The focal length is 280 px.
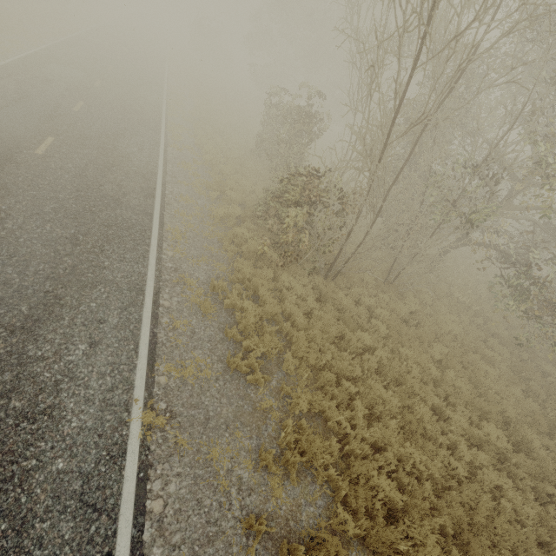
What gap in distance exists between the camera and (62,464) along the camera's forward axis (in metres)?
3.93

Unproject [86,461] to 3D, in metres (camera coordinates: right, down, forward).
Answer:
(-2.80, 2.68, 4.06)

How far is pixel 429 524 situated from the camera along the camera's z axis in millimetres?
5438

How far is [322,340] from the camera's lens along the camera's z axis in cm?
789

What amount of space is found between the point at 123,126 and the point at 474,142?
1451 cm

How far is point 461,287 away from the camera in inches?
549

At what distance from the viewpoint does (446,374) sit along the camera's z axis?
336 inches

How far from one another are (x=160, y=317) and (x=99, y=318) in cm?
121

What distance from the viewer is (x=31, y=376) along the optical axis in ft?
14.8

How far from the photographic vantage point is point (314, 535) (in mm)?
4230

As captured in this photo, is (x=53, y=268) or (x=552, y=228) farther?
(x=552, y=228)

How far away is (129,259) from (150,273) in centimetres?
68

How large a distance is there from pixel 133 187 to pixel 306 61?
26.9 metres

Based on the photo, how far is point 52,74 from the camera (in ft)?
47.9

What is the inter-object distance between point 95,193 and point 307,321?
773 centimetres

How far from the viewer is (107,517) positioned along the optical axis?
148 inches

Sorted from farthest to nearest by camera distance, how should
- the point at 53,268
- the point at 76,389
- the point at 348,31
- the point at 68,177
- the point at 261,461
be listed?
1. the point at 348,31
2. the point at 68,177
3. the point at 53,268
4. the point at 261,461
5. the point at 76,389

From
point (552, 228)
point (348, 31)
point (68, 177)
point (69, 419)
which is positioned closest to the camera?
point (69, 419)

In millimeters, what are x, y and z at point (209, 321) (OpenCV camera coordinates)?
(-1717, 1105, 7000)

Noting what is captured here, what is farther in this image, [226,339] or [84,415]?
[226,339]

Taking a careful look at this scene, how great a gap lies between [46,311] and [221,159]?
39.3ft

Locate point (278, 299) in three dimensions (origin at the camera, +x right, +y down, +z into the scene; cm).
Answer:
(1, 68, 887)

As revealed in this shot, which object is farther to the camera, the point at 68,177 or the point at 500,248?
the point at 500,248
